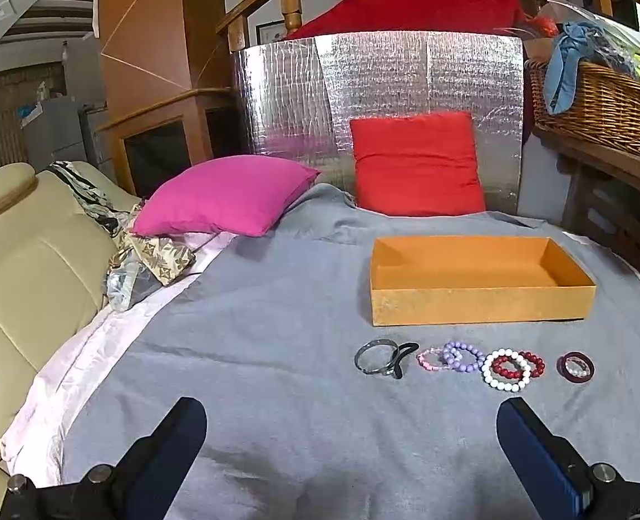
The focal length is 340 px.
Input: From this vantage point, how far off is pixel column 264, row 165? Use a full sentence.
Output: In camera coordinates, pixel column 264, row 165 has a depth of 33 inches.
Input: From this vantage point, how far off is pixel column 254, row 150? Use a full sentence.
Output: In camera coordinates, pixel column 254, row 150 has a depth of 48 inches.
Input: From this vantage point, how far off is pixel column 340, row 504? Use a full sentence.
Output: In camera coordinates, pixel column 340, row 504 has a depth of 10 inches.
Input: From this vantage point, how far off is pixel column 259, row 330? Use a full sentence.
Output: In camera coordinates, pixel column 259, row 330 has a depth of 21 inches.
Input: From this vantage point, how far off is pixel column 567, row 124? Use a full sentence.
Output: In camera coordinates, pixel column 567, row 124 has a depth of 27 inches.
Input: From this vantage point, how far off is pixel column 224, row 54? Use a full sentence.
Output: In camera coordinates, pixel column 224, row 54 has a depth of 43 inches.
